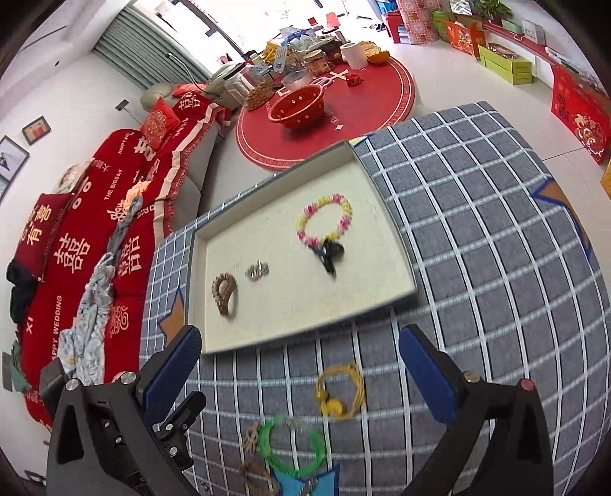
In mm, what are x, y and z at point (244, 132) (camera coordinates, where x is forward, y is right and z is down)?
(799, -214, -500)

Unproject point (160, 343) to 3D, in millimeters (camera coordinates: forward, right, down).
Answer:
(376, -268, 160)

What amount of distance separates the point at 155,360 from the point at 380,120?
0.594 m

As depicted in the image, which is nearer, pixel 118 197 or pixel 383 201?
pixel 383 201

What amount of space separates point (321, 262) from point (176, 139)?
1.656 m

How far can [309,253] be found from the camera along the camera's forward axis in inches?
10.64

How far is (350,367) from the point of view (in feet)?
0.651

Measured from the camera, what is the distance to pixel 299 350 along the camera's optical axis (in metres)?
0.234

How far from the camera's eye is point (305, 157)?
53.9 centimetres

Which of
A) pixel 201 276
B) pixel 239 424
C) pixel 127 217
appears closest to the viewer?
pixel 239 424

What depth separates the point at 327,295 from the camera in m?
0.239

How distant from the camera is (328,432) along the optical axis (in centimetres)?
18.2

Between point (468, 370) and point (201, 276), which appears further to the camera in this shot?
point (201, 276)

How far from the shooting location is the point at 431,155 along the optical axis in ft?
0.771

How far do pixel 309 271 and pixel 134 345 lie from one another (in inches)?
34.43

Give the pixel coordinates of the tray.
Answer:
(398, 248)

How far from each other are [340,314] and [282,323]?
0.068 metres

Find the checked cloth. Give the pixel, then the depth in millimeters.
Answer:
(477, 267), 171 millimeters

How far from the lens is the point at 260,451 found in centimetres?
20.3
